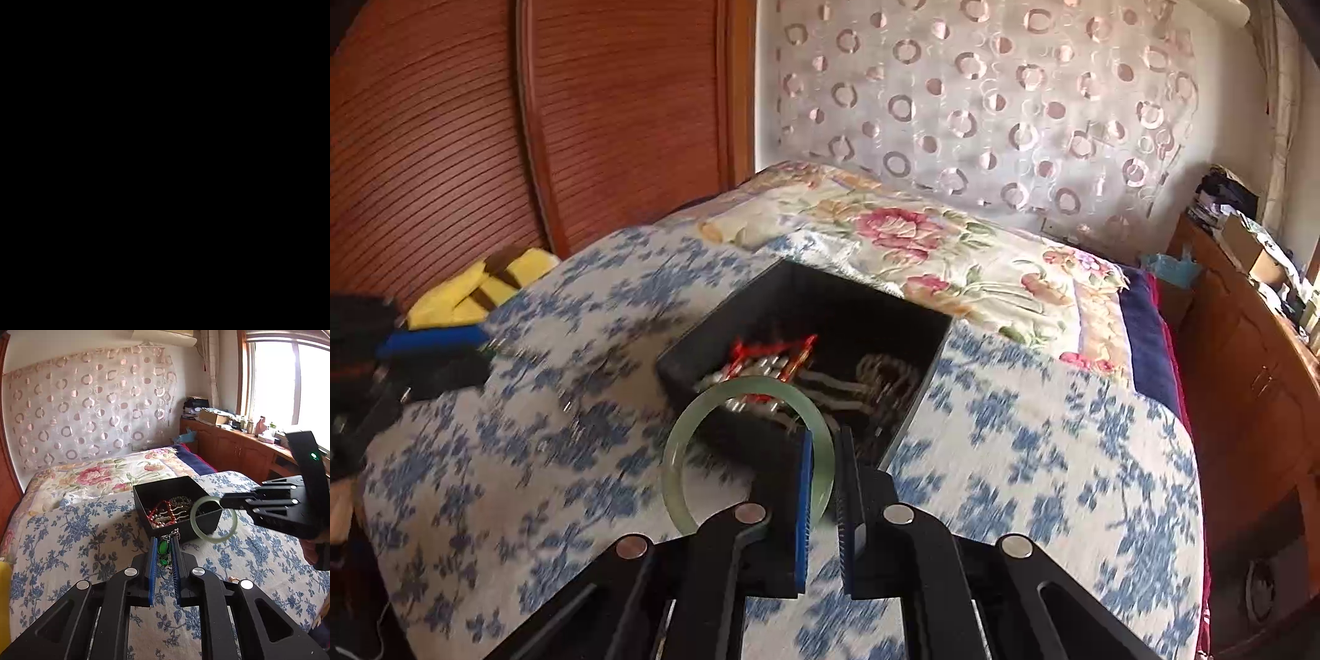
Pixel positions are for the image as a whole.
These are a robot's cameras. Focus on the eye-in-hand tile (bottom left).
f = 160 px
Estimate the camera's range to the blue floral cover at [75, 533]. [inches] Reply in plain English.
Along the camera's viewing axis, the blue floral cover at [75, 533] is 10.7 in out.
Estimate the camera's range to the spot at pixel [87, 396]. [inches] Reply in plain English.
Along the camera's viewing axis, the spot at pixel [87, 396] is 57.3 in out.
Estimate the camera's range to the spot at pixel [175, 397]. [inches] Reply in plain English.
Along the camera's viewing axis, the spot at pixel [175, 397] is 76.5 in out.
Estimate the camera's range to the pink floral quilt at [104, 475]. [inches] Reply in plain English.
Along the camera's viewing axis, the pink floral quilt at [104, 475] is 42.8 in out.
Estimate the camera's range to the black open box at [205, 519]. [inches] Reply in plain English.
Along the camera's viewing axis, the black open box at [205, 519] is 9.8 in out.
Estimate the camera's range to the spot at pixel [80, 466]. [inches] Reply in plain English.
Along the camera's viewing axis, the spot at pixel [80, 466] is 47.3 in out.
